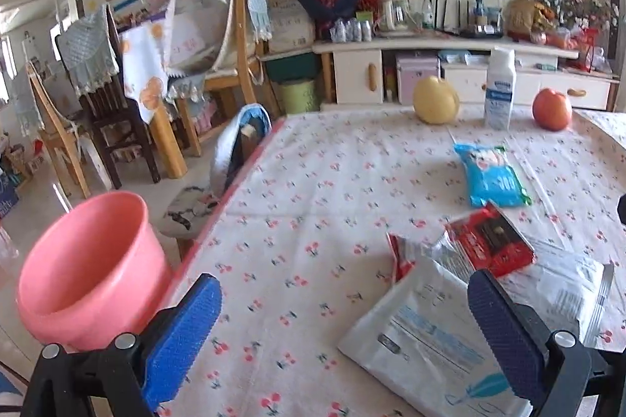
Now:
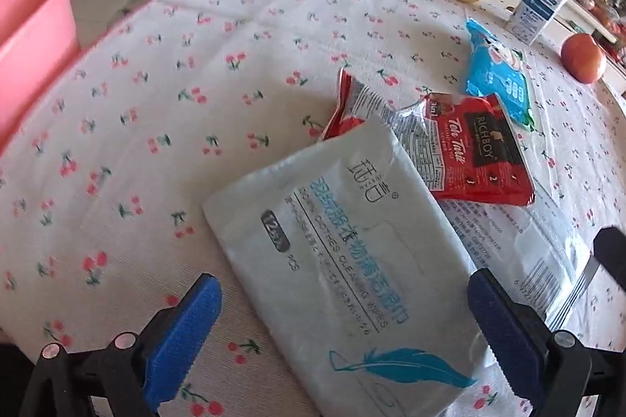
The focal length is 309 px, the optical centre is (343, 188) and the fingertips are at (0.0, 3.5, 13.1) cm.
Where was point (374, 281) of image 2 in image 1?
[456, 347]
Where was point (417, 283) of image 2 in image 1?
[481, 338]
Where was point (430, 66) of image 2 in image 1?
[442, 198]
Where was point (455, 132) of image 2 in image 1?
[472, 241]
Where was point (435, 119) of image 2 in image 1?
[457, 240]
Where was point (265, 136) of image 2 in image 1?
[358, 293]
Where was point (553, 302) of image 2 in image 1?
[581, 311]
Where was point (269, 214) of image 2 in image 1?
[382, 335]
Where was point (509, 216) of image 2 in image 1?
[526, 275]
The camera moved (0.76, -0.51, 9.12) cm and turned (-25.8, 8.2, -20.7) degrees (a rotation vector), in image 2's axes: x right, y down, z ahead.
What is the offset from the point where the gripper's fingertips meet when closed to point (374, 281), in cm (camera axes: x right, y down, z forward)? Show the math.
Same point in image 1: (456, 347)
Lens distortion: too large to triangulate
Estimated depth ≈ 12.0 cm
Right of the camera = (x - centre x) · depth / focal length = (374 - 343) · 12.0 / 309 = 1.2 cm
Down from the camera = (y - centre y) · depth / focal length = (281 - 188) · 12.0 / 309 = 3.6 cm
Offset = (right, down, depth) - fingertips = (1.2, 3.6, 12.0) - (0.0, 3.5, 13.1) = (1.2, 0.1, -1.1) cm
Between the fingers? yes
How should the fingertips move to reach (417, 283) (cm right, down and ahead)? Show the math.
Same point in image 1: (481, 338)
Lens distortion: too large to triangulate
Estimated depth ≈ 11.9 cm
Right of the camera ≈ 3.0 cm
Down from the camera ≈ 3.8 cm
Offset = (right, down, depth) - fingertips = (3.0, 3.8, 11.9) - (0.0, 3.5, 13.1) = (3.0, 0.3, -1.2) cm
Between the fingers? maybe
